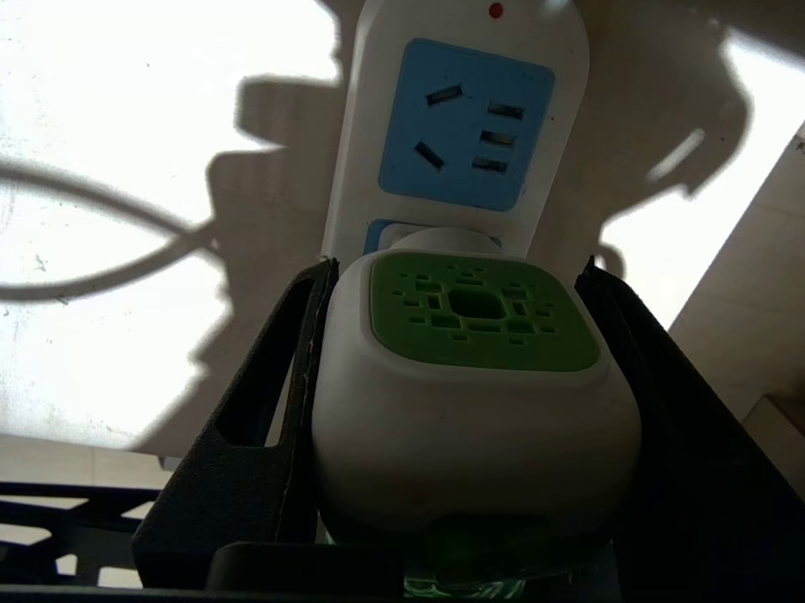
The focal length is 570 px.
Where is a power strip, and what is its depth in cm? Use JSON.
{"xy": [471, 48], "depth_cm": 11.1}
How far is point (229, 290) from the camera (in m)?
0.18
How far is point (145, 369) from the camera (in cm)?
20.0
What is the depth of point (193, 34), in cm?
14.1
